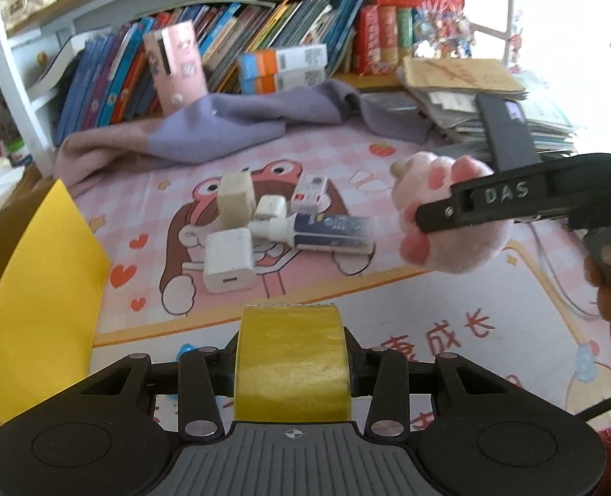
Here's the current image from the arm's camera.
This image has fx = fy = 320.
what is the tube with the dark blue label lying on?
it's lying on the pink checked cover with the cartoon character.
Where along the depth axis is the yellow-flapped cardboard box at (35, 280), counting from the camera, in centimetres?
Around 17.4 cm.
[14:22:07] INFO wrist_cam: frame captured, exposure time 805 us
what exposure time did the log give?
805 us
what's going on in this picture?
a black gripper is at the edge of a desk with a cartoon-patterned cover, with various small items on it and a row of books behind.
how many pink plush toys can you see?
there's one pink plush toy.
